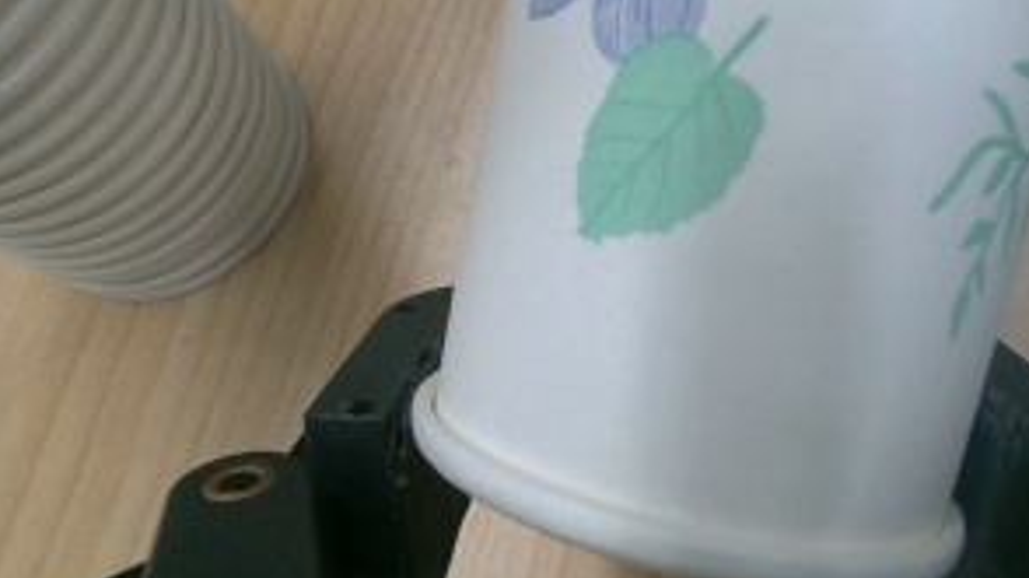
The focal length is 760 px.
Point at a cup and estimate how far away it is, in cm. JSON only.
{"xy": [754, 253], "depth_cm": 6.3}
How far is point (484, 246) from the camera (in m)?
0.07
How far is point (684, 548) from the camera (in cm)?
6.5
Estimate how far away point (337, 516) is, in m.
0.08
